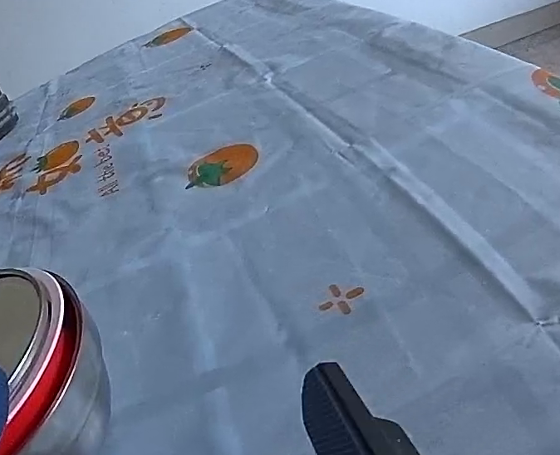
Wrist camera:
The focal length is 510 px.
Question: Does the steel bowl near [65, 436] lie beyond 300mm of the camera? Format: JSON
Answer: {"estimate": false}

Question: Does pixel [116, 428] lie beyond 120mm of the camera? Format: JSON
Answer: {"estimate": true}

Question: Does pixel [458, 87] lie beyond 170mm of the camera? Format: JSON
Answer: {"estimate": true}

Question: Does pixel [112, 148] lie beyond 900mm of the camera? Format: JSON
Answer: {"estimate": false}

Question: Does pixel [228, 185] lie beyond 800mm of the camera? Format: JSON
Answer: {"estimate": false}

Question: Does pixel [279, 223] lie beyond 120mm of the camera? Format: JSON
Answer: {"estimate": true}

